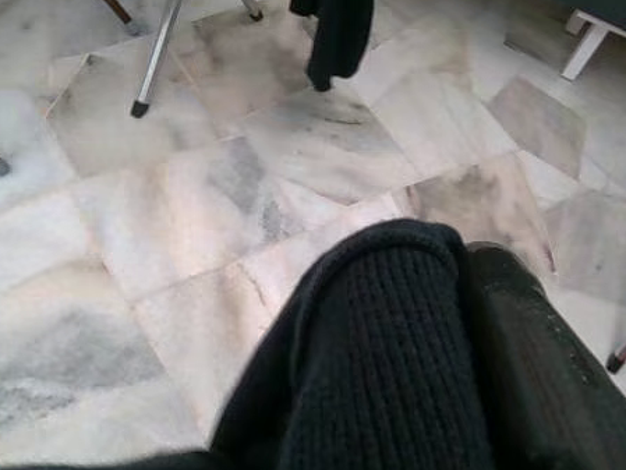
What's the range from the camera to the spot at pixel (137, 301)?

97.9 cm

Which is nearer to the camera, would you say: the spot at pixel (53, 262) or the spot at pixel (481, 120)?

The spot at pixel (53, 262)

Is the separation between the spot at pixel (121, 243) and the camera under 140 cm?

Yes

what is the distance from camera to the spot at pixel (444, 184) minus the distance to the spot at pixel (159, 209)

18.8 cm

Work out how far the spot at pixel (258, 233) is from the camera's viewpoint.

110.1 cm

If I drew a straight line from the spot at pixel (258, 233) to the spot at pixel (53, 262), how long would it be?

35.8 cm

